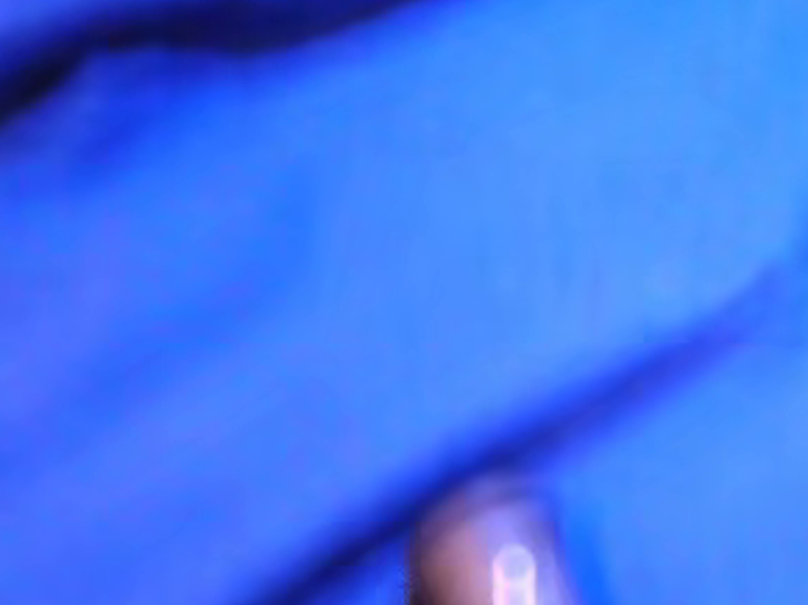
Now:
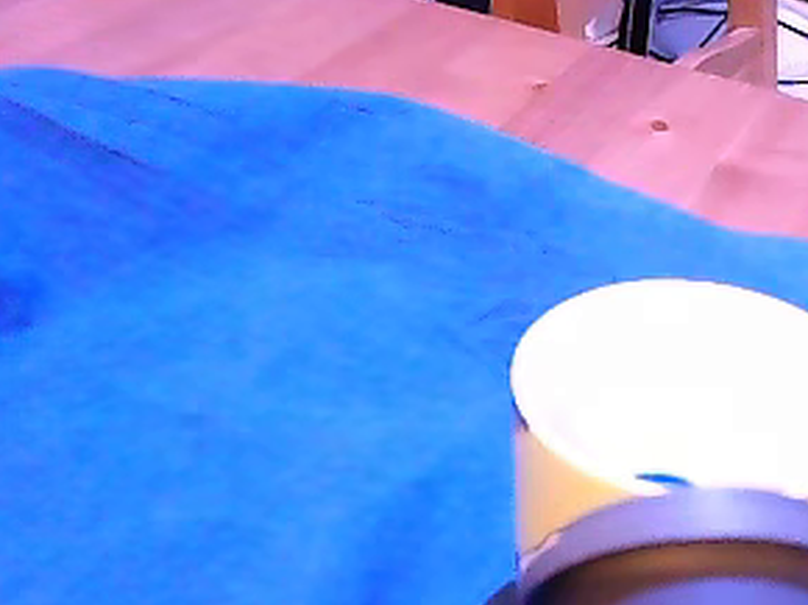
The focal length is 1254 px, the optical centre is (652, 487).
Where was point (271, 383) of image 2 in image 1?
[773, 35]
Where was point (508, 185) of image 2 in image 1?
out of view
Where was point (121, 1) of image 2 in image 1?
out of view
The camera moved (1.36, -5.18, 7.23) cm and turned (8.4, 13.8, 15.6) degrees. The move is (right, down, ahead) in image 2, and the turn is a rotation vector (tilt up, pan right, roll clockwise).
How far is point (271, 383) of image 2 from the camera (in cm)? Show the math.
Same point in image 1: (773, 35)
Lens distortion: small
Corrected for the turn = (773, 35) rotated by (-8.4, -13.8, -15.6) degrees = (375, 252)
Shift in y = 252 - 383 = -131 px
Pixels from centre = 252 - 487 = -235 px
Depth = (focal length * move down - pixels from centre * move ahead) / shift = (1254 * (-5.18) - (-235) * 7.23) / (-131) = (-6495.72 - (-1699.05)) / (-131) = -4796.67 / (-131) = 36.6 cm
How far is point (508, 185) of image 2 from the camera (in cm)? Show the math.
Same point in image 1: out of view, so can't triangulate
Depth ~ 42.6 cm
